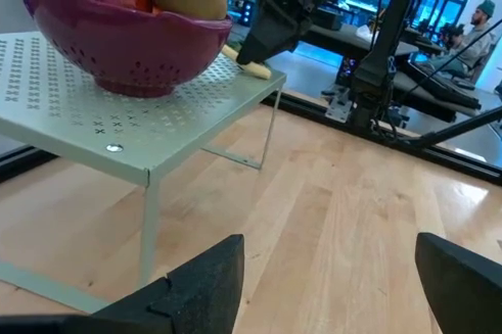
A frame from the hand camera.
Prompt: Tell me the along-axis distance from the gripper's tips to the purple bowl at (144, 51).
Response: ~14 cm

Prompt: Is the purple bowl higher or lower than the gripper's aim point in the wrist camera, and by what distance?
Response: 7 cm up

Prompt: Please say whether the purple bowl lies to the right of the robot's hand. Answer yes or no.
Response: No

